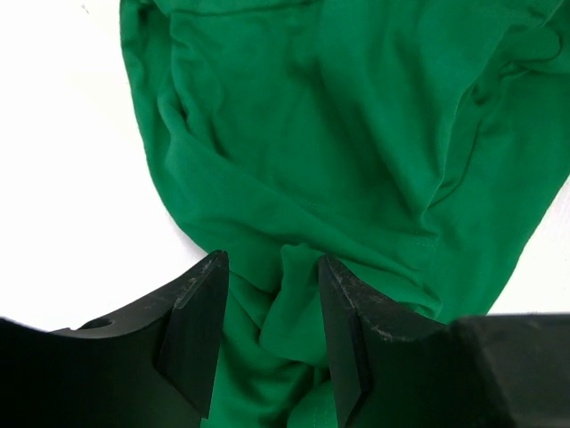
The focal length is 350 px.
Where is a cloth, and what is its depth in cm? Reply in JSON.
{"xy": [388, 135], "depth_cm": 15.4}
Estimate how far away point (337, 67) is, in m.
0.157
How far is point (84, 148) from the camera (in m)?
0.189
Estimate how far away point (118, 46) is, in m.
0.188
